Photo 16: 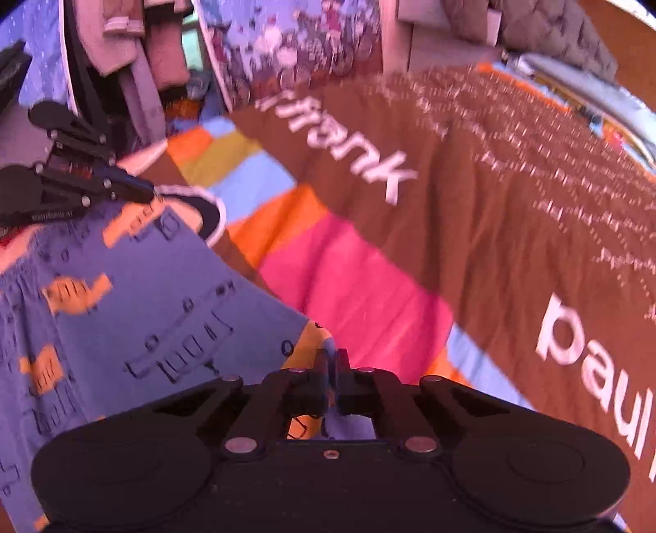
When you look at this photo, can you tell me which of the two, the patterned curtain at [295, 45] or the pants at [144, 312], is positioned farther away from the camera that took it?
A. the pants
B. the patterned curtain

B.

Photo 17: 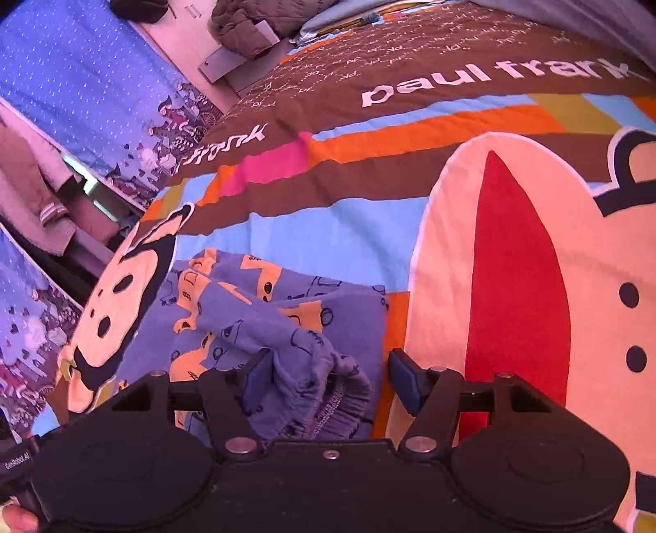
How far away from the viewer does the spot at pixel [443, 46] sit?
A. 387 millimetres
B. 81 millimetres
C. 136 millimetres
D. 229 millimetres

A.

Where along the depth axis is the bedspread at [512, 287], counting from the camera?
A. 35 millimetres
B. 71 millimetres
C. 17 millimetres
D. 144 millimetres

D.

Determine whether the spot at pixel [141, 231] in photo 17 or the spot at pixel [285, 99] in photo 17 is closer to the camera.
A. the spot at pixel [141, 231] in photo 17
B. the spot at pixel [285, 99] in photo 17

A.

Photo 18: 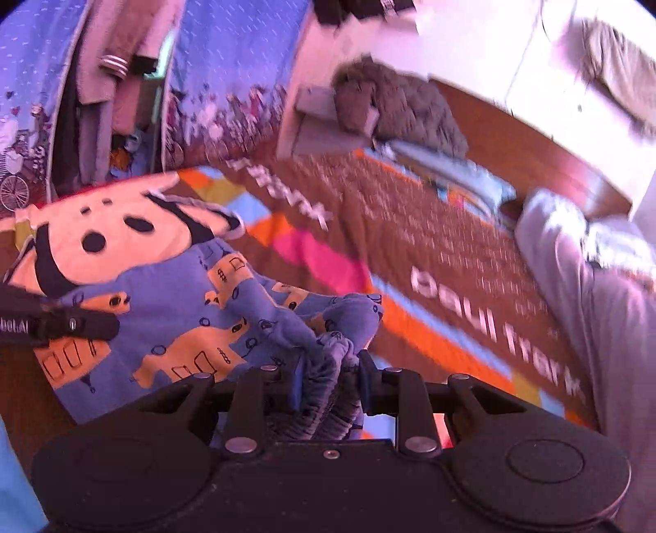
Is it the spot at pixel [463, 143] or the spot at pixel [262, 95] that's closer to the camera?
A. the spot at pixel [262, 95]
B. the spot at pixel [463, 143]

A.

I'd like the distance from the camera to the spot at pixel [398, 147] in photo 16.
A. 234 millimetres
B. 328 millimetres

B.

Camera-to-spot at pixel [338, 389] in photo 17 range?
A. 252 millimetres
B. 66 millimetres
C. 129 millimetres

C.

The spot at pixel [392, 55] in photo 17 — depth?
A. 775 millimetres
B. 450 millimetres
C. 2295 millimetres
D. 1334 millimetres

B.

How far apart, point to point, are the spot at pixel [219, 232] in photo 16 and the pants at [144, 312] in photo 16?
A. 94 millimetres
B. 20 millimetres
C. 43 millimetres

A.

